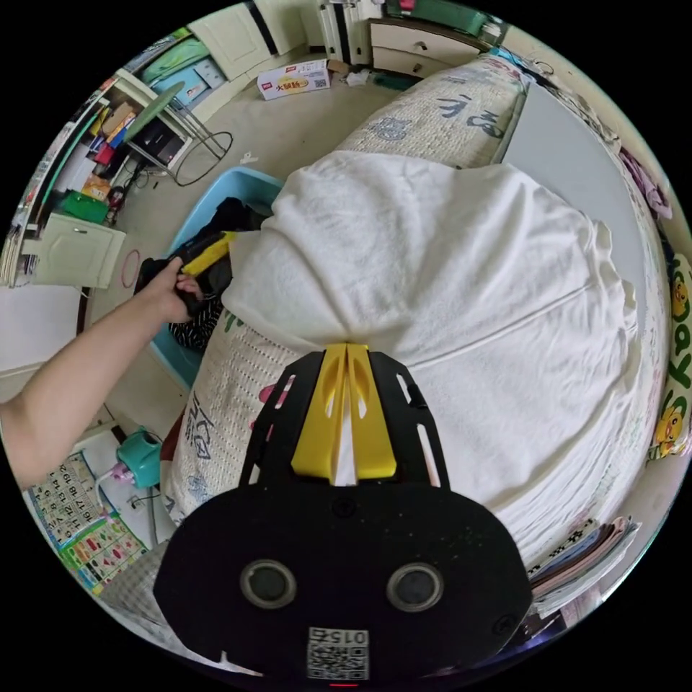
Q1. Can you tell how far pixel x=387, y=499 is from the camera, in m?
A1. 0.046

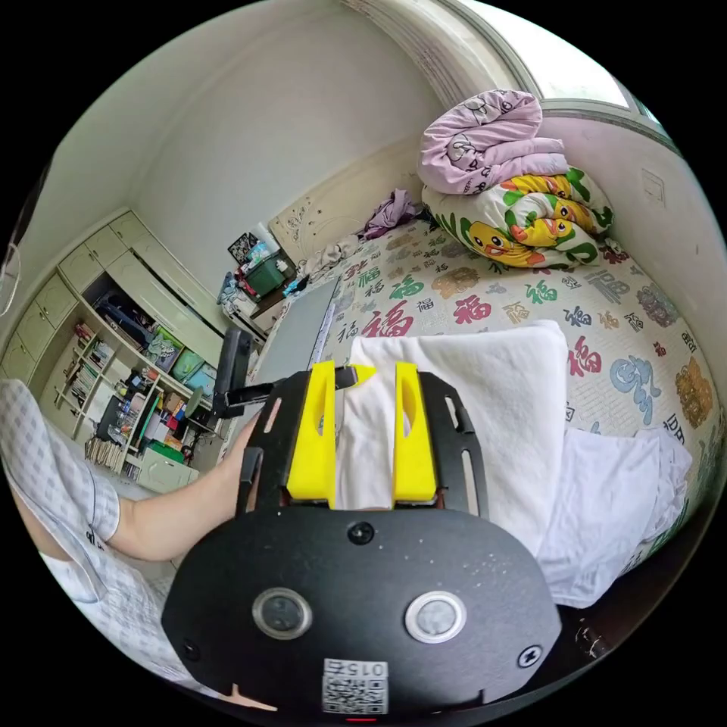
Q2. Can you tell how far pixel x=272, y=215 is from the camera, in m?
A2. 1.631

